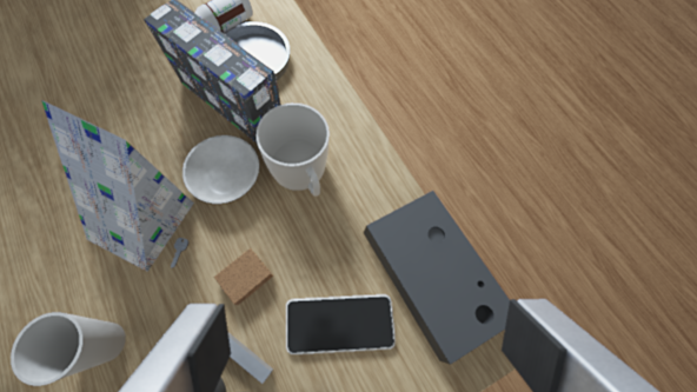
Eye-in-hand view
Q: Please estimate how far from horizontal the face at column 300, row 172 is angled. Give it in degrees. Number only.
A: 88
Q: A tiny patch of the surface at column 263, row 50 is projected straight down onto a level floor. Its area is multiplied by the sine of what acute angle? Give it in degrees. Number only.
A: 90
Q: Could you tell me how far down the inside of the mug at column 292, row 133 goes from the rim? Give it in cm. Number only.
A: 8.5
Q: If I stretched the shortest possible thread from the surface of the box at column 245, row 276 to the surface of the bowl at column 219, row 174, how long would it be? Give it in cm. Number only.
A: 7.6
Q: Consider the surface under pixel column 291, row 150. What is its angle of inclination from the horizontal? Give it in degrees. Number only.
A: 1
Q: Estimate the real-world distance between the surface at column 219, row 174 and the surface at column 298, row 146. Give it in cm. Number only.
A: 13.4
